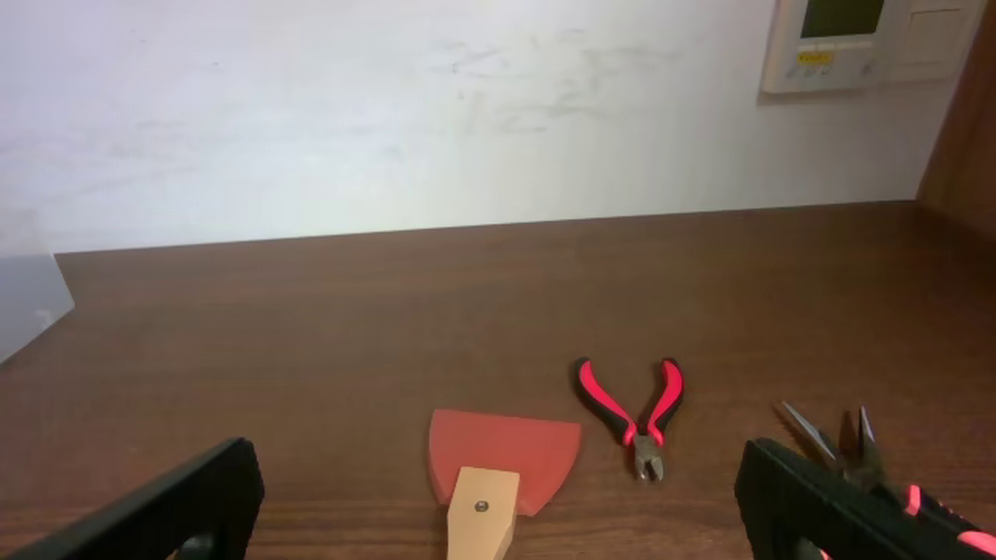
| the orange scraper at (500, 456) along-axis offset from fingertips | 6.3 in |
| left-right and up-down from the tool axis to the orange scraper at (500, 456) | 0.1 in to the right, then 6.0 in down |
